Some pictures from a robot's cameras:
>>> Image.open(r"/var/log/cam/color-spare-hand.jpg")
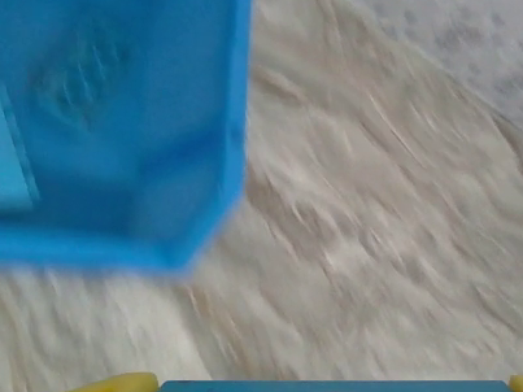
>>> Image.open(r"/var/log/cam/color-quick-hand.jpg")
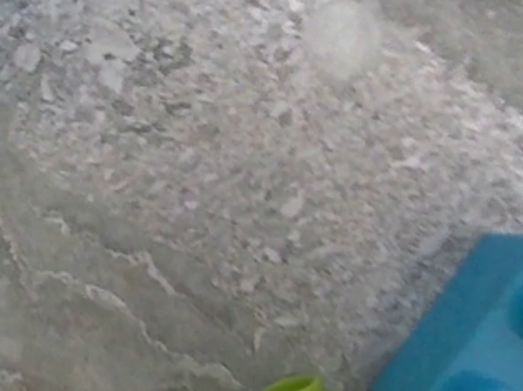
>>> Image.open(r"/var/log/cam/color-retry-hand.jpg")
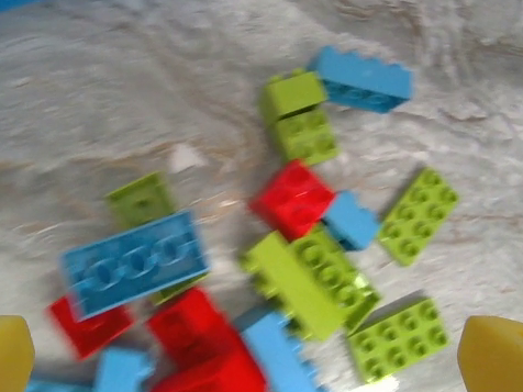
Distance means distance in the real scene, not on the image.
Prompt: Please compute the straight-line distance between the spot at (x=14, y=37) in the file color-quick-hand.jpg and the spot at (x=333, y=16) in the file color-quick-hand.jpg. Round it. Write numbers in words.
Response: five centimetres

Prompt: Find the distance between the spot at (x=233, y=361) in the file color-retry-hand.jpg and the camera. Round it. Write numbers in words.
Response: twenty centimetres

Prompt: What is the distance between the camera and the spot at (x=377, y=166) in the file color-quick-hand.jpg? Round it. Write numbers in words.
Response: ten centimetres

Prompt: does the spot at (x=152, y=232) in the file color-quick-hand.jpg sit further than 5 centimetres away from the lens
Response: yep

